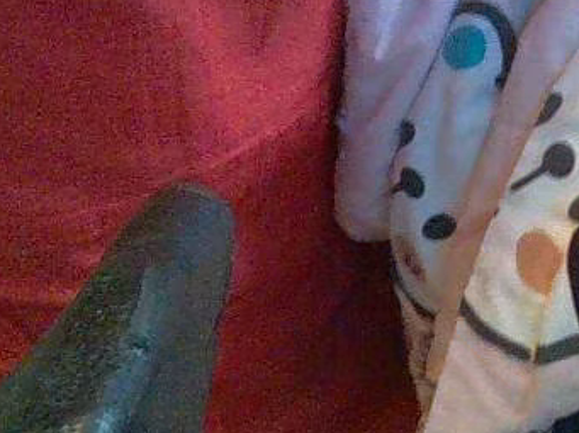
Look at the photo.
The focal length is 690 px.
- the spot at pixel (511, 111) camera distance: 14.0 inches
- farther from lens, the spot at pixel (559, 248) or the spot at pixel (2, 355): The spot at pixel (2, 355)
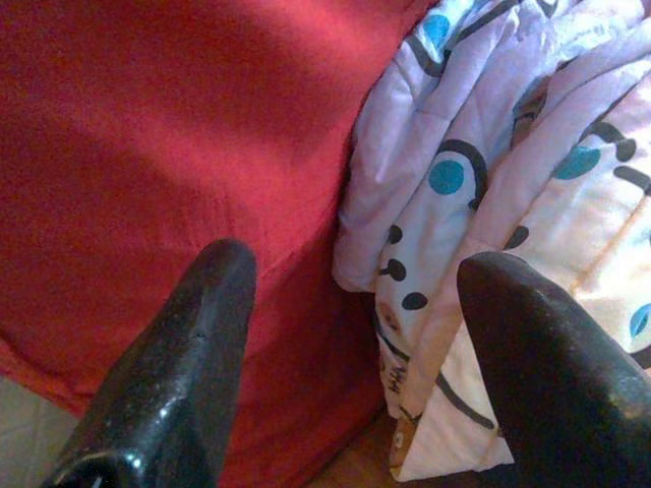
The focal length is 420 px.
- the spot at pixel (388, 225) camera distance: 13.1 inches
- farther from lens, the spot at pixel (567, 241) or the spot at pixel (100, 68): The spot at pixel (567, 241)
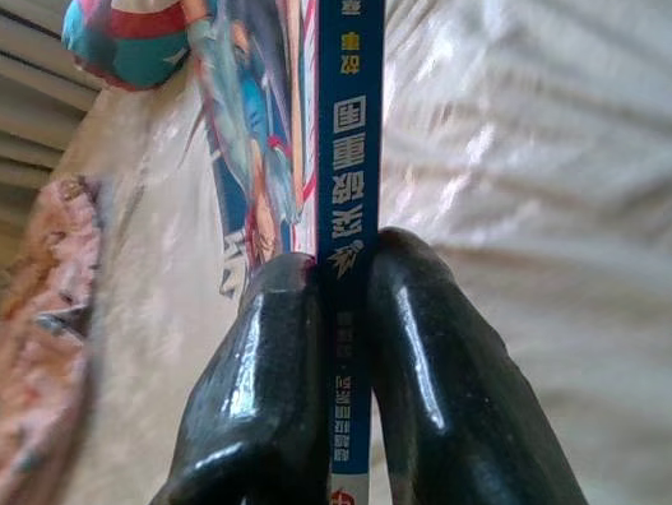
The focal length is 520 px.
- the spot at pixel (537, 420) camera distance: 2.4 inches
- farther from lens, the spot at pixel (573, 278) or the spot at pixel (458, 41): The spot at pixel (458, 41)
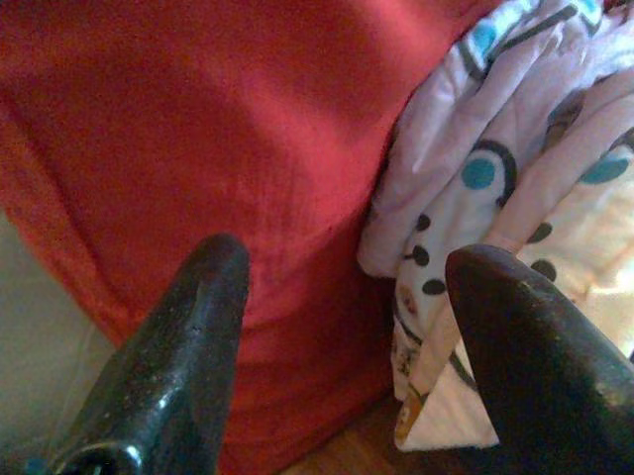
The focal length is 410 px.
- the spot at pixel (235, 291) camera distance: 3.4 inches
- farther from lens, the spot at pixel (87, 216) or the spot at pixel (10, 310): The spot at pixel (10, 310)
